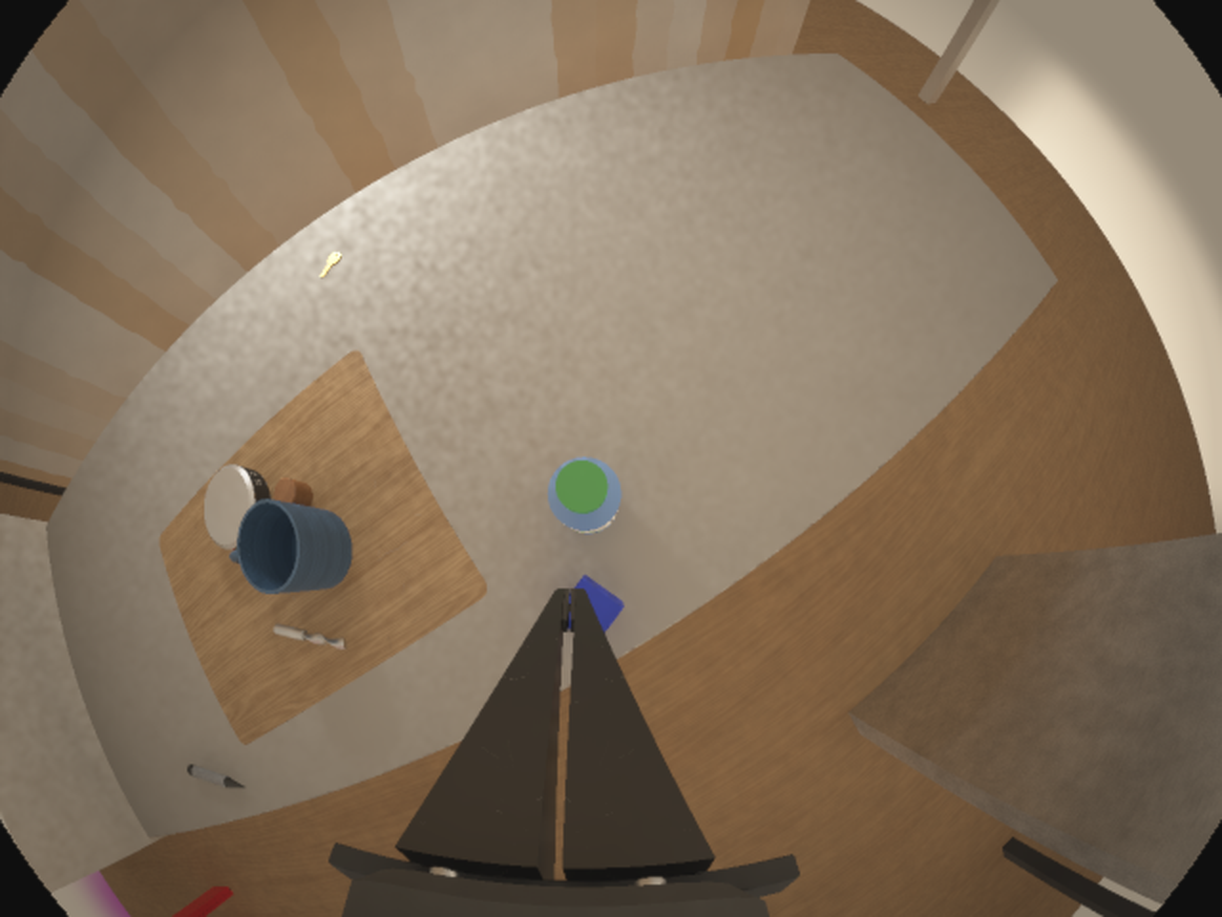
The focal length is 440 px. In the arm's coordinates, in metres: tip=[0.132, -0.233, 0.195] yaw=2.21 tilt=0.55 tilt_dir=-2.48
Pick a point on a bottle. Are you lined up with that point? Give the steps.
Bottle: pixel (585, 495)
Spot straight below the gripper: (589, 568)
Error right in the image ≈ 0.003 m
Error up in the image ≈ 0.046 m
Image right, in the arm's axes = (cos(yaw), sin(yaw)) = (cos(2.21), sin(2.21)) = (-0.597, 0.803)
Image up, in the arm's axes = (-sin(yaw), cos(yaw)) = (-0.803, -0.597)
Move = error right · image right + error up · image up = 0.003 · (-0.597, 0.803) + 0.046 · (-0.803, -0.597) = (-0.039, -0.025) m
Target = tip + move = (0.132, -0.233) + (-0.039, -0.025) = (0.093, -0.258) m
Length of the move = √((-0.039)² + (-0.025)²) = 0.046 m
Lined up (within 0.02 m)? 0.046 ≥ 0.02, so no
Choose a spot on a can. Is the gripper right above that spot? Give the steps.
Can: pixel (231, 501)
Spot straight below the gripper: (589, 568)
Error right in the image ≈ -0.350 m
Error up in the image ≈ 0.049 m
Image right, in the arm's axes = (cos(yaw), sin(yaw)) = (cos(2.21), sin(2.21)) = (-0.597, 0.803)
Image up, in the arm's axes = (-sin(yaw), cos(yaw)) = (-0.803, -0.597)
Move = error right · image right + error up · image up = -0.350 · (-0.597, 0.803) + 0.049 · (-0.803, -0.597) = (0.170, -0.310) m
Target = tip + move = (0.132, -0.233) + (0.170, -0.310) = (0.302, -0.543) m
Length of the move = √(0.170² + (-0.310)²) = 0.354 m
Lined up (within 0.02 m)? 0.354 ≥ 0.02, so no
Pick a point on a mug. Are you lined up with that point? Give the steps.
Mug: pixel (275, 547)
Spot straight below the gripper: (589, 568)
Error right in the image ≈ -0.287 m
Error up in the image ≈ 0.009 m
Image right, in the arm's axes = (cos(yaw), sin(yaw)) = (cos(2.21), sin(2.21)) = (-0.597, 0.803)
Image up, in the arm's axes = (-sin(yaw), cos(yaw)) = (-0.803, -0.597)
Move = error right · image right + error up · image up = -0.287 · (-0.597, 0.803) + 0.009 · (-0.803, -0.597) = (0.164, -0.236) m
Target = tip + move = (0.132, -0.233) + (0.164, -0.236) = (0.296, -0.469) m
Length of the move = √(0.164² + (-0.236)²) = 0.287 m
Lined up (within 0.02 m)? 0.287 ≥ 0.02, so no
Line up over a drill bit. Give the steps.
Drill bit: pixel (304, 637)
Spot straight below the gripper: (589, 568)
Error right in the image ≈ -0.268 m
Error up in the image ≈ -0.075 m
Image right, in the arm's axes = (cos(yaw), sin(yaw)) = (cos(2.21), sin(2.21)) = (-0.597, 0.803)
Image up, in the arm's axes = (-sin(yaw), cos(yaw)) = (-0.803, -0.597)
Move = error right · image right + error up · image up = -0.268 · (-0.597, 0.803) + (-0.075) · (-0.803, -0.597) = (0.220, -0.170) m
Target = tip + move = (0.132, -0.233) + (0.220, -0.170) = (0.352, -0.403) m
Length of the move = √(0.220² + (-0.170)²) = 0.278 m
Already lined up (within 0.02 m)? 0.278 ≥ 0.02, so no
